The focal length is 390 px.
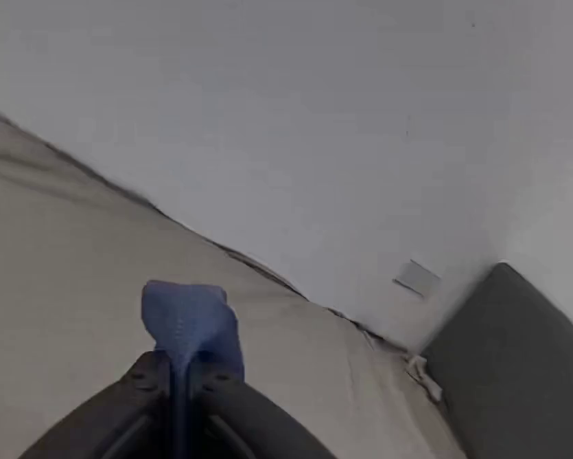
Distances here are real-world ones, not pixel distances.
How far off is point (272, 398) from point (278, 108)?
76.0 centimetres

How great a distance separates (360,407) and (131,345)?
63.0 centimetres

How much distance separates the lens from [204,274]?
1051mm

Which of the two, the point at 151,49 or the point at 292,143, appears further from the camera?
the point at 292,143

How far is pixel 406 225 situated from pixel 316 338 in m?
0.479

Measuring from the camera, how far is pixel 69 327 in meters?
0.591

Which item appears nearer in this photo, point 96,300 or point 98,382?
point 98,382

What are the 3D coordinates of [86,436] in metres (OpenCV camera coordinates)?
(-0.038, 0.045, 0.067)

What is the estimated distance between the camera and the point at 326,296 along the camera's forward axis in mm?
1384

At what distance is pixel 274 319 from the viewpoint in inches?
42.94

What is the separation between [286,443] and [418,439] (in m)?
1.151

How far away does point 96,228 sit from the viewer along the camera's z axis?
87.7 centimetres

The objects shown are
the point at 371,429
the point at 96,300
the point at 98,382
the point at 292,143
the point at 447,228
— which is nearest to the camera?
the point at 98,382

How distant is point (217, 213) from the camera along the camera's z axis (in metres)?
1.198

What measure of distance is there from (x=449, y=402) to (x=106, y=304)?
3.918 feet

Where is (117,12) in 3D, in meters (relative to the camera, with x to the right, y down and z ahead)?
(-0.443, -0.608, 0.895)

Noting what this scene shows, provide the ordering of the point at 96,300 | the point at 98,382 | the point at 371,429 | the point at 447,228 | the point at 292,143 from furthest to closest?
the point at 447,228 → the point at 292,143 → the point at 371,429 → the point at 96,300 → the point at 98,382

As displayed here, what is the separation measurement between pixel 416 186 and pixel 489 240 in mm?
412

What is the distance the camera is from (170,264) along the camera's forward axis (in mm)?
976

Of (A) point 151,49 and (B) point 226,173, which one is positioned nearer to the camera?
(A) point 151,49

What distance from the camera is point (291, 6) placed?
0.969m

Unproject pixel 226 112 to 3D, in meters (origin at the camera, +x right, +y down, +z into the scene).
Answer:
(-0.163, -0.333, 1.068)

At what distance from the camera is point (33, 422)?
0.413 meters
